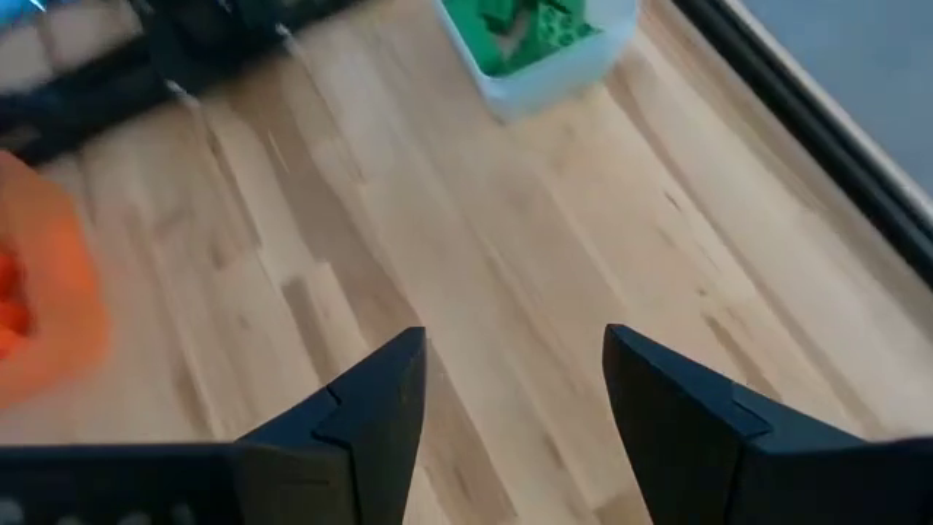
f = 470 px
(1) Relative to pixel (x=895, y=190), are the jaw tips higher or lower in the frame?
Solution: The jaw tips are lower in the frame.
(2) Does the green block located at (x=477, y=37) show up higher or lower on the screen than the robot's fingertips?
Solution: The green block located at (x=477, y=37) is higher in the picture.
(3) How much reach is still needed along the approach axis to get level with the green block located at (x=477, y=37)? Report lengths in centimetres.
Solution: Still 35.4 centimetres.
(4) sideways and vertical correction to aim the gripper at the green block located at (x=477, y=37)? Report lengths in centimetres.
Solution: Shift 0.9 centimetres to the left and 9.6 centimetres up.
